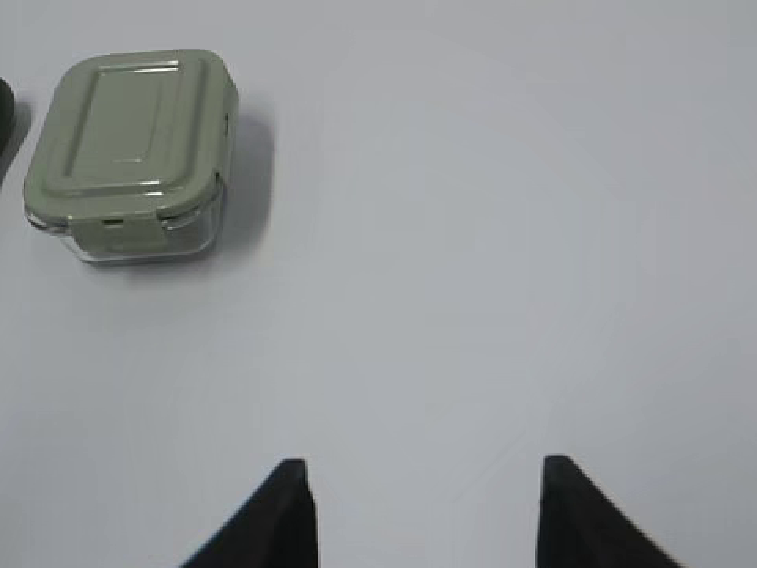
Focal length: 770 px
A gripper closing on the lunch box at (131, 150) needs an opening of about 10.3 centimeters.
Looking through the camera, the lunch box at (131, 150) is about 41.7 centimeters away.
